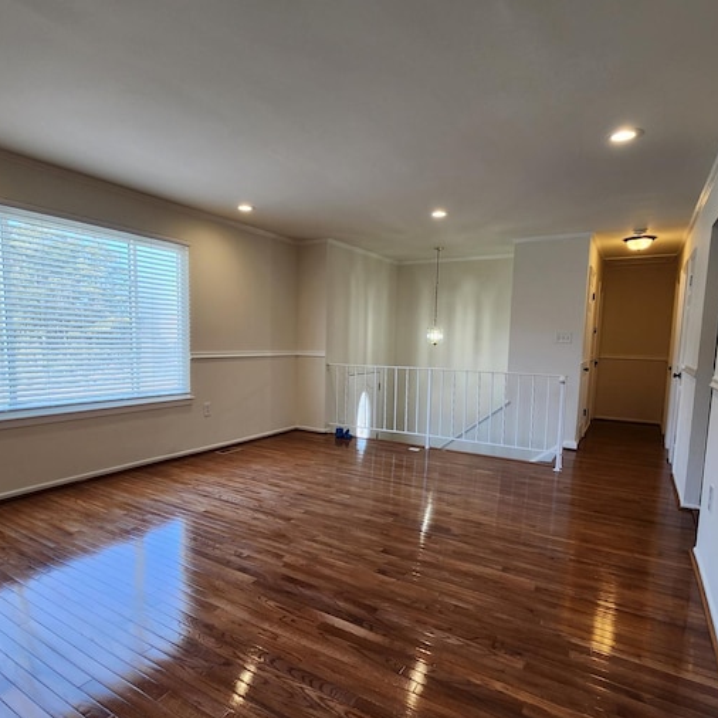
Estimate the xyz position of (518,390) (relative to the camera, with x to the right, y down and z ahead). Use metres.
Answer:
(1.93, 0.41, 5.81)

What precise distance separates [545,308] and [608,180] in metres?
1.97

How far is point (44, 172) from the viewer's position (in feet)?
11.0

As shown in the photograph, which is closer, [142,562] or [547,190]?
[142,562]

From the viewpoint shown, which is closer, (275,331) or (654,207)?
(654,207)

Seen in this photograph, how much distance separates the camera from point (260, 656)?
169 cm

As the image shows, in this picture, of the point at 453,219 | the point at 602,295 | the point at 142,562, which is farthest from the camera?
the point at 602,295

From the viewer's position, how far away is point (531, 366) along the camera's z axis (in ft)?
18.5

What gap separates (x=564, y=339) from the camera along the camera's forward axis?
544 cm

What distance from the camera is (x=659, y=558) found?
8.93ft

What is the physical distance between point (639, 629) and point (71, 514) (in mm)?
3331

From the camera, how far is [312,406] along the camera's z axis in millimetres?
6078

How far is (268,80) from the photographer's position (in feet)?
7.54

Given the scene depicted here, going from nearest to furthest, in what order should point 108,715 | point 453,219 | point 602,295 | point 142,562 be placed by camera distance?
point 108,715, point 142,562, point 453,219, point 602,295

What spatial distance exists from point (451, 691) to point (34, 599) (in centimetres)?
188

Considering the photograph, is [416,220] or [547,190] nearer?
[547,190]

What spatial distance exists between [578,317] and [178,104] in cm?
452

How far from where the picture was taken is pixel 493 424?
6.51 meters

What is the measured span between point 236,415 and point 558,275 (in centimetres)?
400

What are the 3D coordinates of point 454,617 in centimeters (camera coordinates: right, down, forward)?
(42, 115, 202)

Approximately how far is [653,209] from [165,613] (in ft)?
16.5

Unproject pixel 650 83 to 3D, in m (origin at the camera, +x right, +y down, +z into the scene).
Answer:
(1.35, -1.28, 2.36)

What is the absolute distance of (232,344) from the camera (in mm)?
5073
